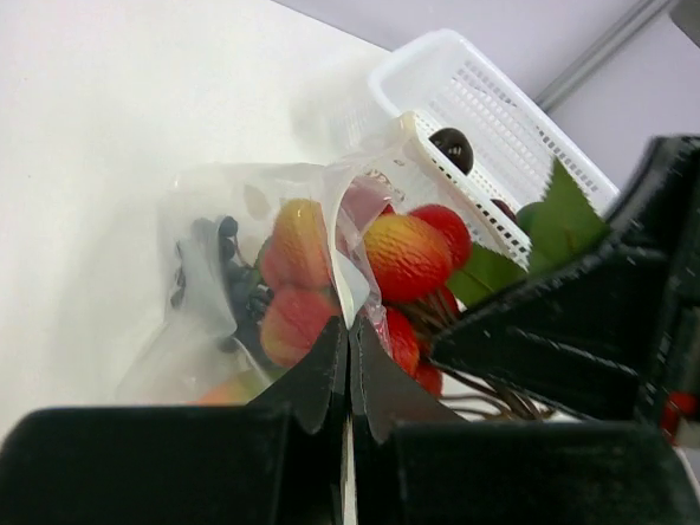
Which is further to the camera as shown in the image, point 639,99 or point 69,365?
point 639,99

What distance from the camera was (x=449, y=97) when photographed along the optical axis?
2.109 feet

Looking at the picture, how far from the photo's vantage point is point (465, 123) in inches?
25.62

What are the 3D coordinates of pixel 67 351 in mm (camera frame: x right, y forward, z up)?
(-183, 295, -58)

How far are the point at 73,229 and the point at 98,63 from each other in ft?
0.601

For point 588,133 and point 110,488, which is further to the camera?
point 588,133

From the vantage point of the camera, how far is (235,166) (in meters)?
0.443

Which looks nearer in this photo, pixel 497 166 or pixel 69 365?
pixel 69 365

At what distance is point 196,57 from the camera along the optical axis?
48.9 centimetres

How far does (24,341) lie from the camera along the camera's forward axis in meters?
0.286

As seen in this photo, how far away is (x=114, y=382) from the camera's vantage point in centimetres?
30.0

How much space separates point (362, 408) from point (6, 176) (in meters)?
0.366

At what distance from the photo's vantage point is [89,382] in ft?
0.961

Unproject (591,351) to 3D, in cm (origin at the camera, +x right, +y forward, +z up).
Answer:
(8.6, 16.2, -3.2)

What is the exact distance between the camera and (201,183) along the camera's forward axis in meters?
0.408

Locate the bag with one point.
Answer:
(216, 280)

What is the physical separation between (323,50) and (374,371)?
0.606 meters

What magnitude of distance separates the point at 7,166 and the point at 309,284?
29.1 centimetres
